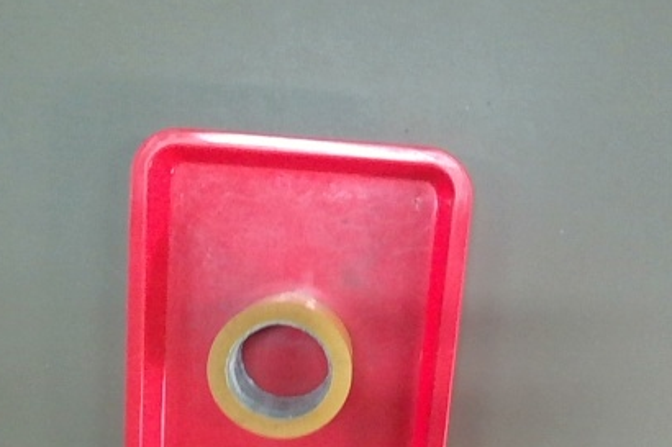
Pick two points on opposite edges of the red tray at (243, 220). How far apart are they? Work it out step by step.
Physical span ≈ 26.3 cm
Opposite edges: (128, 325), (455, 352)
Span in pixels = √((455 − 128)² + (352 − 325)²) = 328 px
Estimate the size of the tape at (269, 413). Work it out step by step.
Physical span ≈ 11.2 cm
Opposite edges: (207, 365), (351, 365)
Span in pixels = 351 − 207 = 144 px
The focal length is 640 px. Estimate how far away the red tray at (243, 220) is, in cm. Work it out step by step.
Depth = focal length × physical span / span in pixels = 640 × 26.3 / 328 = 51.3 cm
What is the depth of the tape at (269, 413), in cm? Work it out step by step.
Depth = focal length × physical span / span in pixels = 640 × 11.2 / 144 = 49.8 cm
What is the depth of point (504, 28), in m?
0.491
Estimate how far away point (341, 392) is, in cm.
49.3
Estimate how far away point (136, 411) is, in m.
0.524
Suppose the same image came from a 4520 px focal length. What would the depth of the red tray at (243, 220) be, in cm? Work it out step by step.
Depth = focal length × physical span / span in pixels = 4520 × 26.3 / 328 = 362.4 cm
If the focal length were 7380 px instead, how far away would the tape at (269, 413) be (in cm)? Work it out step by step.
Depth = focal length × physical span / span in pixels = 7380 × 11.2 / 144 = 574.0 cm
